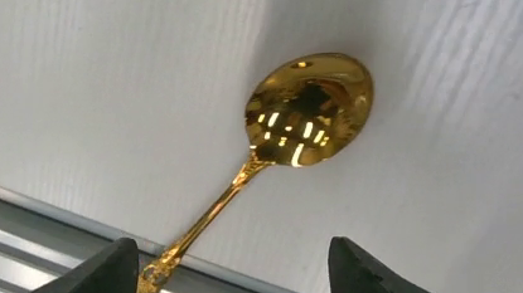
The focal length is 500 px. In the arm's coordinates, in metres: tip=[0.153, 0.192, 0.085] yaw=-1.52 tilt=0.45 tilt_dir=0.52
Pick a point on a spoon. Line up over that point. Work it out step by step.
Spoon: at (308, 111)
Where the gripper would land: (265, 159)
Error right in the image ≈ 0.016 m
Error up in the image ≈ 0.024 m
Image right, in the arm's axes = (cos(yaw), sin(yaw)) = (cos(-1.52), sin(-1.52)) = (0.051, -0.999)
Image up, in the arm's axes = (-sin(yaw), cos(yaw)) = (0.999, 0.051)
Move = error right × image right + error up × image up = 0.016 × (0.051, -0.999) + 0.024 × (0.999, 0.051) = (0.025, -0.015) m
Target = tip + move = (0.153, 0.192) + (0.025, -0.015) = (0.178, 0.177) m
Distance to move = √(0.025² + (-0.015)²) = 0.029 m
Lined up before the move (within 0.02 m)? 0.029 ≥ 0.02, so no
